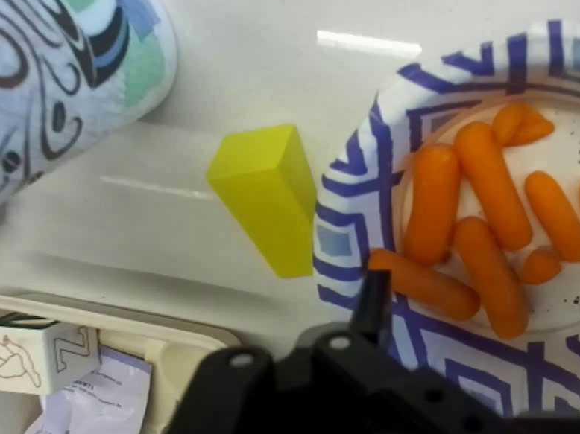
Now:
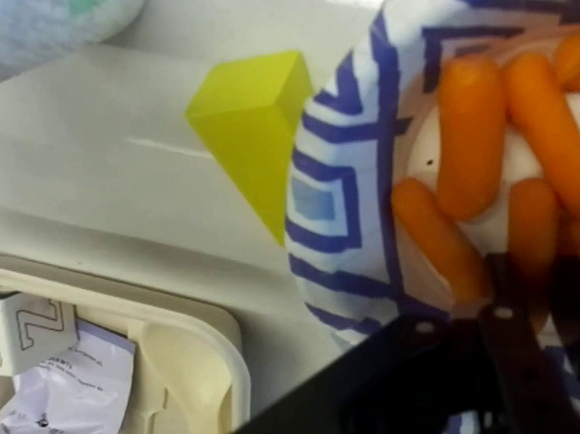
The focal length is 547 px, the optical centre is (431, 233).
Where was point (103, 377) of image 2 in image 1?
[122, 395]
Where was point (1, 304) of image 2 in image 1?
[42, 333]
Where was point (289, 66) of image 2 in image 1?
[286, 137]
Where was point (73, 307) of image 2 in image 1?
[98, 334]
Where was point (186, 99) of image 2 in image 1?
[201, 161]
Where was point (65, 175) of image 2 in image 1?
[96, 223]
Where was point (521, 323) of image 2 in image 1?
on the gripper
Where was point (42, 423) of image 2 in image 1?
out of view
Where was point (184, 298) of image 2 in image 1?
[195, 324]
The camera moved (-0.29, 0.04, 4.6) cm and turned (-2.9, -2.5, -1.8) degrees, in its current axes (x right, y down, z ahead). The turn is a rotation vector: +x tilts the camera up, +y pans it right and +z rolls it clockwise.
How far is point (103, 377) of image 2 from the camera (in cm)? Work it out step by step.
Match in image 1: (122, 395)
Lens distortion: small
Without the rotation = (122, 395) rotated by (2.9, 2.5, 1.8) degrees = (152, 353)
Parallax in x = 152 - 103 = 49 px
Pixels from centre = 152 - 431 = -279 px
Depth = (focal length · move right - pixels from centre · move ahead) / parallax = (547 · (-0.29) - (-279) · 4.6) / 49 = (-158.63 - (-1283.4)) / 49 = 1124.77 / 49 = 23.0 cm
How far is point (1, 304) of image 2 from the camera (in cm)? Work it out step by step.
Match in image 1: (42, 333)
Lens distortion: small
Without the rotation = (42, 333) rotated by (2.9, 2.5, 1.8) degrees = (77, 291)
Parallax in x = 77 - 1 = 76 px
Pixels from centre = 77 - 431 = -354 px
Depth = (focal length · move right - pixels from centre · move ahead) / parallax = (547 · (-0.29) - (-354) · 4.6) / 76 = (-158.63 - (-1628.4)) / 76 = 1469.77 / 76 = 19.3 cm
